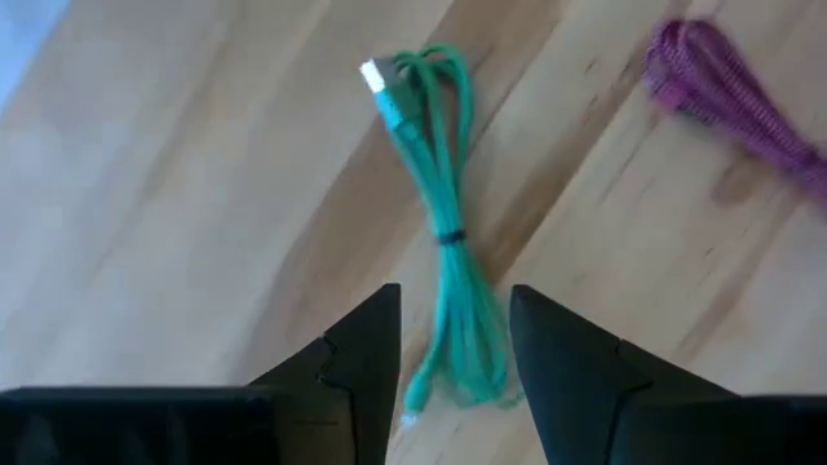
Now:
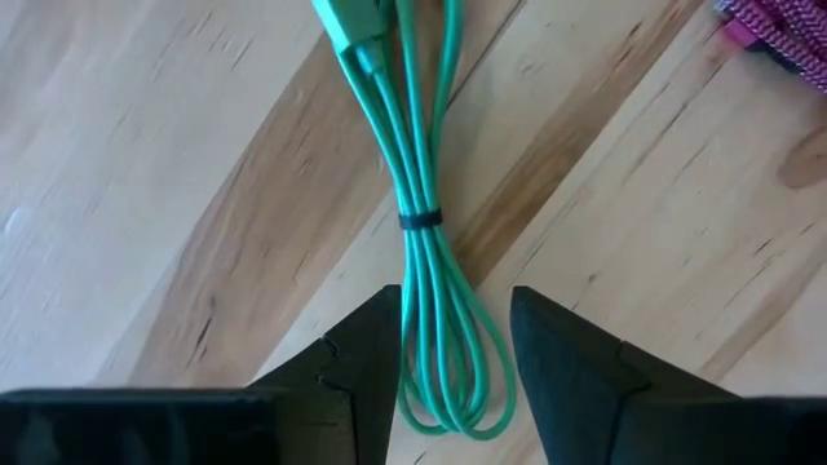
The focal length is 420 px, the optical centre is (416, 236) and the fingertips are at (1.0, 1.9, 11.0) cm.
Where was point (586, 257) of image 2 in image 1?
[575, 261]
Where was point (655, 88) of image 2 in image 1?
[613, 139]
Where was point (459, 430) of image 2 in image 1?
[487, 401]
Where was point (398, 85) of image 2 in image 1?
[432, 146]
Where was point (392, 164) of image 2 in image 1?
[427, 200]
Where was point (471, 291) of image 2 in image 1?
[490, 289]
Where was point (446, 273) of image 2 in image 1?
[469, 277]
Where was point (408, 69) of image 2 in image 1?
[438, 136]
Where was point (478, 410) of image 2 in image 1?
[501, 383]
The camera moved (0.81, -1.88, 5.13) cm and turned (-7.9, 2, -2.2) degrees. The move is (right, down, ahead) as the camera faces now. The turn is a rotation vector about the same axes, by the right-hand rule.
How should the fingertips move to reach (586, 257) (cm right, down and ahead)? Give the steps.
Match in image 1: (575, 261)
Lens distortion: small
With the camera's turn undone = (575, 261) rotated by (7.9, -2, 2.2) degrees = (559, 209)
Parallax in y = 209 - 257 = -48 px
Pixels from centre = 209 - 236 = -27 px
Depth = (focal length × move down - pixels from centre × move ahead) / parallax = (420 × (-1.88) - (-27) × 5.13) / (-48) = (-789.6 - (-138.51)) / (-48) = -651.09 / (-48) = 13.6 cm
Right of the camera = (x - centre x) × depth / focal length = (586 - 416) × 13.6 / 420 = 5.5 cm
Down from the camera = (y - centre y) × depth / focal length = (257 - 236) × 13.6 / 420 = 0.7 cm
From the fingertips = (right, down, depth) - fingertips = (5.5, 0.7, 13.6) - (1.0, 1.9, 11.0) = (4.5, -1.2, 2.6) cm
If I closed now, would that point be between the fingertips? no
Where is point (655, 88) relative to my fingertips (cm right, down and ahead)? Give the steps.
Match in image 1: (613, 139)
Lens distortion: small
With the camera's turn undone = (613, 139) rotated by (7.9, -2, 2.2) degrees = (608, 85)
Parallax in x = 608 - 655 = -47 px
Pixels from centre = 608 - 416 = 192 px
Depth = (focal length × move right - pixels from centre × move ahead) / parallax = (420 × 0.81 - 192 × 5.13) / (-47) = (340.2 - 984.96) / (-47) = -644.76 / (-47) = 13.7 cm
Right of the camera = (x - centre x) × depth / focal length = (655 - 416) × 13.7 / 420 = 7.8 cm
Down from the camera = (y - centre y) × depth / focal length = (88 - 236) × 13.7 / 420 = -4.8 cm
From the fingertips = (right, down, depth) - fingertips = (7.8, -4.8, 13.7) - (1.0, 1.9, 11.0) = (6.8, -6.7, 2.7) cm
If I closed now, would that point be between the fingertips? no
